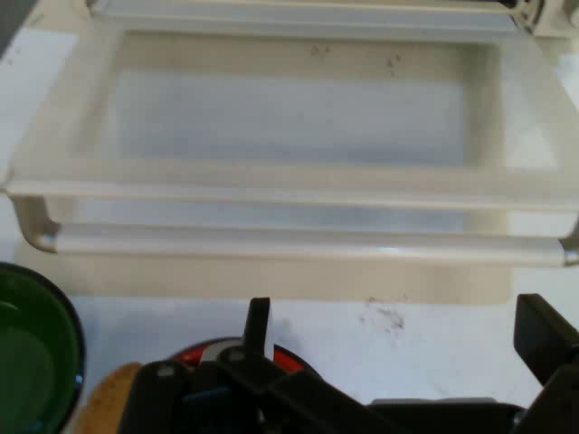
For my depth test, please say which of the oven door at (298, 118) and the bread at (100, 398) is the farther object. The oven door
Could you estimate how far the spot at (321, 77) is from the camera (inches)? 20.5 in
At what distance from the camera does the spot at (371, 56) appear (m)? 0.532 m
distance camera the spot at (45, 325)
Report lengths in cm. 41.7 cm
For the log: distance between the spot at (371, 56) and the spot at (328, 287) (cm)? 23.5 cm
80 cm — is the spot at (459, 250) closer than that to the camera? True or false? True
